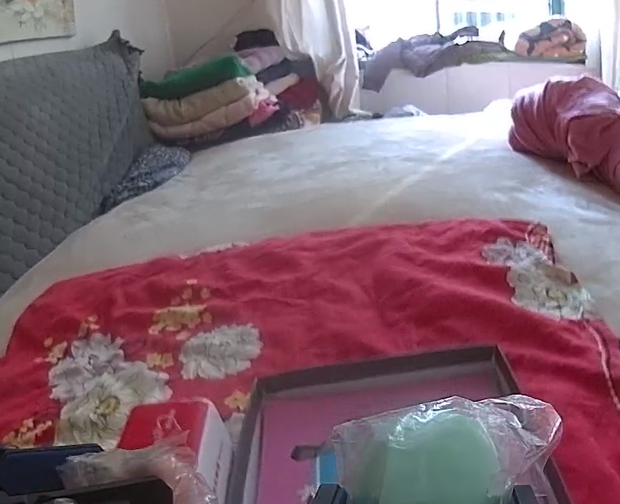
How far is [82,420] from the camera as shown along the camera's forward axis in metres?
0.49

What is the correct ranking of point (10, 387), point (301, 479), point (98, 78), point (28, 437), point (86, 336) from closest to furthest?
point (301, 479) → point (28, 437) → point (10, 387) → point (86, 336) → point (98, 78)

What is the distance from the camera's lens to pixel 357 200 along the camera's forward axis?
98.8cm

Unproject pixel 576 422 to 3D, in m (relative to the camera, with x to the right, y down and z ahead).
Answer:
(0.214, 0.133, 0.334)

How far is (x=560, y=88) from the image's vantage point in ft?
3.41

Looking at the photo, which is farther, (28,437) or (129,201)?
(129,201)

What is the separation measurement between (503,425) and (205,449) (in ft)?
0.82

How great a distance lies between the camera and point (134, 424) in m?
0.34

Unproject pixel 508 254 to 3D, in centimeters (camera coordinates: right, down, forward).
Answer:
(26.9, -0.2, 63.5)

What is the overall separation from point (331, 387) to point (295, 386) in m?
0.03

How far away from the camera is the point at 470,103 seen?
288.7cm

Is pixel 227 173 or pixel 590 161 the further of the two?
pixel 227 173

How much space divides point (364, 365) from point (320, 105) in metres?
2.46

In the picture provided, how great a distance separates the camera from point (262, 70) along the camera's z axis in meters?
2.45

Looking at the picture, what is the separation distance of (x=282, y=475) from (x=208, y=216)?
80.1 cm

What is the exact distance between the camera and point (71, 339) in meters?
0.69

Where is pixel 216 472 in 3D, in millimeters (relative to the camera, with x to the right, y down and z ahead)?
(-72, 149, 317)

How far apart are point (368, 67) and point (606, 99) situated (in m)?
2.07

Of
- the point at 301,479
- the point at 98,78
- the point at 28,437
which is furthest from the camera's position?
the point at 98,78

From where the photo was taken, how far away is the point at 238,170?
4.835 ft

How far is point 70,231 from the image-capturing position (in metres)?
1.36

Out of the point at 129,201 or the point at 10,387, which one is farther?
the point at 129,201

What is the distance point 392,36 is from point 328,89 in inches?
38.63
